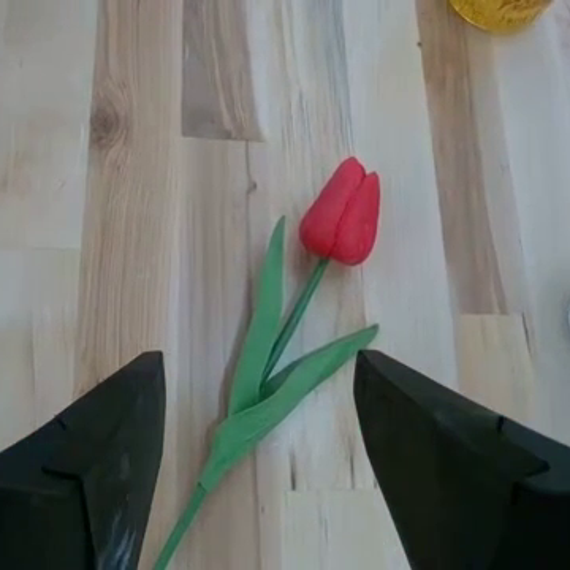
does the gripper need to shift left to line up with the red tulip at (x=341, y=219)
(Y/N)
N
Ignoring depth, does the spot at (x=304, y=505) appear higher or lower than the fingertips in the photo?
The spot at (x=304, y=505) is lower in the photo.
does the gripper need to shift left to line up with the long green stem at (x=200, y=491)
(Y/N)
Y
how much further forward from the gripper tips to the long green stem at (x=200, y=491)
Still 6.9 centimeters.
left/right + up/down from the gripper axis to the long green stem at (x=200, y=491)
Go 1.6 centimeters left and 9.5 centimeters down.
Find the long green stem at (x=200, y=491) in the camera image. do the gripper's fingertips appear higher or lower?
In the camera image, the gripper's fingertips appear higher than the long green stem at (x=200, y=491).
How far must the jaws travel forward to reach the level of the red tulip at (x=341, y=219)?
11.7 centimeters in the pointing direction.
